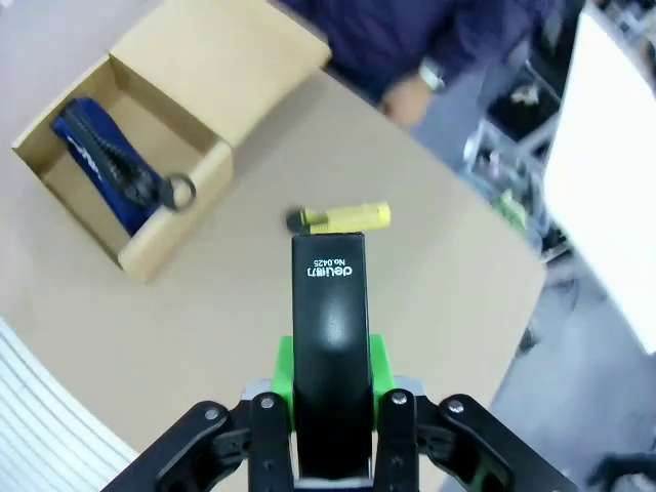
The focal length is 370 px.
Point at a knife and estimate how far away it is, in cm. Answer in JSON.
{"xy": [338, 217], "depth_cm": 49.6}
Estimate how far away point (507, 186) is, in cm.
151.5
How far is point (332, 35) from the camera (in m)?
0.605
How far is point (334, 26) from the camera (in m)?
0.580
